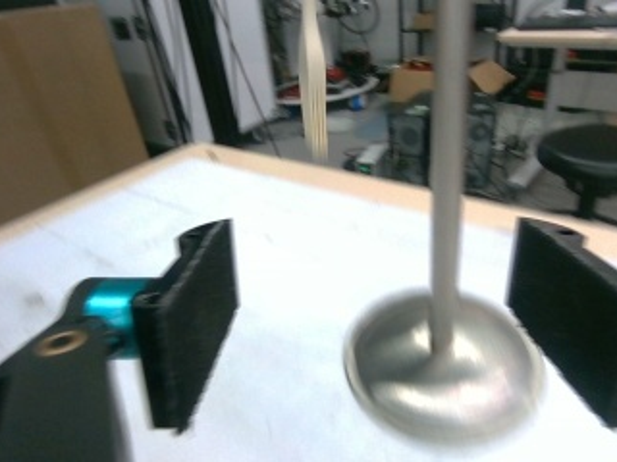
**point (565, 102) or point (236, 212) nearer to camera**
point (236, 212)

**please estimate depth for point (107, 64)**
1.89 m

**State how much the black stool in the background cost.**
Can't tell from the photo.

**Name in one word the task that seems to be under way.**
Grasping

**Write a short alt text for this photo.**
A robot gripper's black fingers are open around a metal stand on a white tabletop in a cluttered workshop.

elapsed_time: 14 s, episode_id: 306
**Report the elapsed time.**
14 s

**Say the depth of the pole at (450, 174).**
0.23 m

